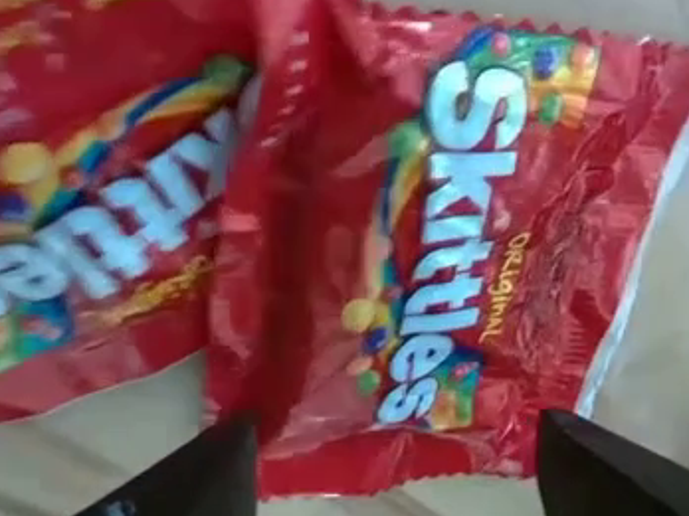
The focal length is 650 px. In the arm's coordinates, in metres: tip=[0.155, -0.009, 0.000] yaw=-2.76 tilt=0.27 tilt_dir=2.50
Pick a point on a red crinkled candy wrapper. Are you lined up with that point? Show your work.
Red crinkled candy wrapper: at (464, 137)
Where the gripper would land: (414, 432)
Gap right in the image ≈ 0.003 m
Gap up in the image ≈ 0.051 m
Image right, in the arm's axes = (cos(yaw), sin(yaw)) = (cos(-2.76), sin(-2.76)) = (-0.928, -0.372)
Image up, in the arm's axes = (-sin(yaw), cos(yaw)) = (0.372, -0.928)
Move = gap right × image right + gap up × image up = 0.003 × (-0.928, -0.372) + 0.051 × (0.372, -0.928) = (0.016, -0.048) m
Target = tip + move = (0.155, -0.009) + (0.016, -0.048) = (0.171, -0.057) m
Length of the move = √(0.016² + (-0.048)²) = 0.051 m
Lined up (within 0.02 m)? 0.051 ≥ 0.02, so no
